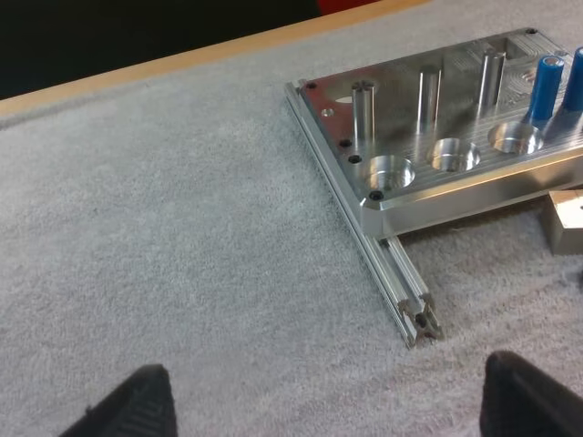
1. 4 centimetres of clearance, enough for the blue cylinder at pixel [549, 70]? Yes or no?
yes
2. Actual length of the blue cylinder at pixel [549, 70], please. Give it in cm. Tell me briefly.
4.8 centimetres.
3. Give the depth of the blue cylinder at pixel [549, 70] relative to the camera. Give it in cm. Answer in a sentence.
Its depth is about 41.7 centimetres.
